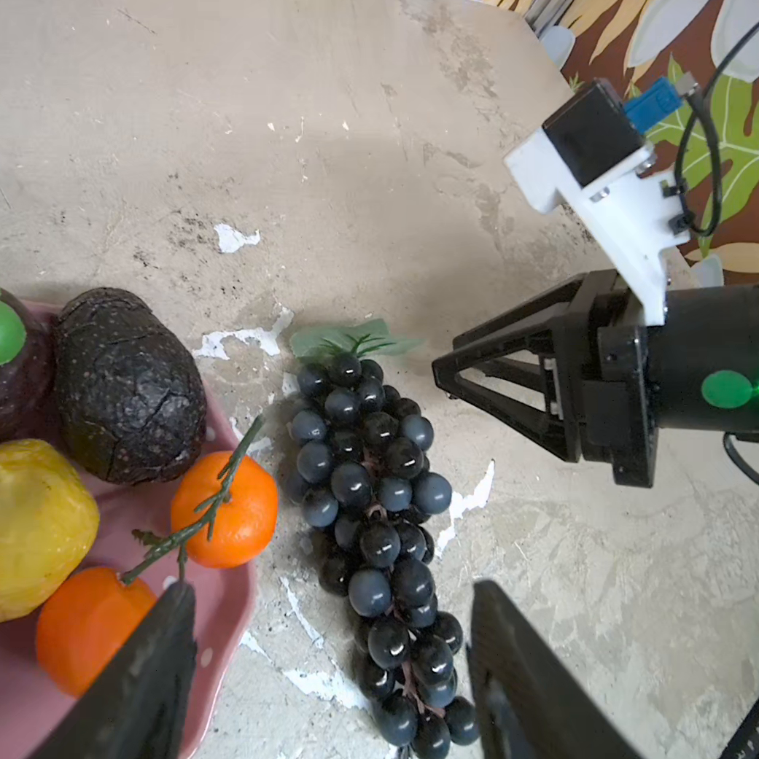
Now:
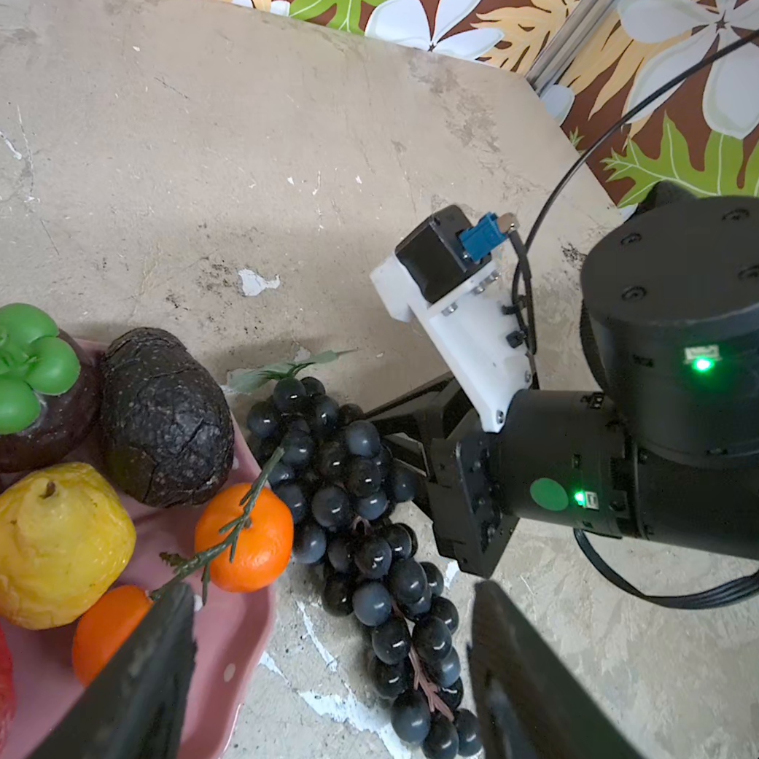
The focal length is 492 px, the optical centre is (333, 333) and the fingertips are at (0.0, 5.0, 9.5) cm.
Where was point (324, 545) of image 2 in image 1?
[335, 515]
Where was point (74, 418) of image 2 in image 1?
[22, 390]
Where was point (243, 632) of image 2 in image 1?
[222, 612]
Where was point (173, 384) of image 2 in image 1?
[134, 351]
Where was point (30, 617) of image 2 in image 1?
out of view
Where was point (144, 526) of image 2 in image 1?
[110, 503]
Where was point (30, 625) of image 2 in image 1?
out of view
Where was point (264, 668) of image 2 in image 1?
[245, 648]
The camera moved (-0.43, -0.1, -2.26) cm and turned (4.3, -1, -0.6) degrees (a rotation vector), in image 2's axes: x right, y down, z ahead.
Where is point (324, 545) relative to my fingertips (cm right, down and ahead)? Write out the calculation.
Match in image 1: (335, 515)
Lens distortion: small, but non-square pixels can throw off triangulation
Depth ≈ 24.7 cm
Right of the camera ≈ -0.4 cm
Down from the camera ≈ 9.9 cm
Offset = (right, down, depth) - fingertips = (-0.4, 9.9, 24.7) - (0.0, 5.0, 9.5) = (-0.4, 4.9, 15.2) cm
Would closing now pinch that exact spot? no
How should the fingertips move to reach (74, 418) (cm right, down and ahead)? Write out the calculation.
Match in image 1: (22, 390)
Lens distortion: small
With the camera's turn undone = (22, 390) rotated by (-4.3, 1, 0.6) degrees = (30, 424)
Disparity in x = 30 - 74 = -44 px
Pixels from centre = 30 - 333 = -303 px
Depth = (focal length × move right - pixels from centre × move ahead) / disparity = (492 × (-0.43) - (-303) × (-2.26)) / (-44) = (-211.56 - 684.78) / (-44) = -896.34 / (-44) = 20.4 cm
Right of the camera ≈ -10.8 cm
Down from the camera ≈ 3.3 cm
Offset = (right, down, depth) - fingertips = (-10.8, 3.3, 20.4) - (0.0, 5.0, 9.5) = (-10.8, -1.7, 10.9) cm
Would closing now pinch that exact spot? no
